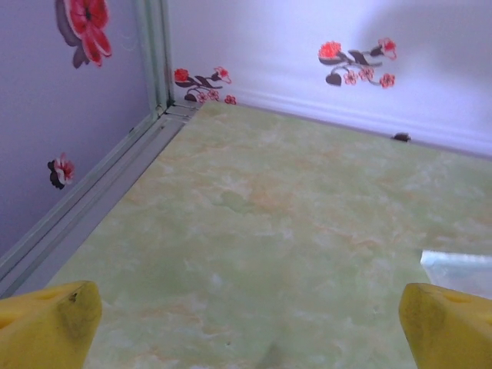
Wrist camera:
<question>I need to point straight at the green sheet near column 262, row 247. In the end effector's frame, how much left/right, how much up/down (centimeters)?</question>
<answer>right by 1.2 centimeters, down by 12.6 centimeters</answer>
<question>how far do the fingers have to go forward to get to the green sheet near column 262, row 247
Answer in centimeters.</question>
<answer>15.9 centimeters</answer>
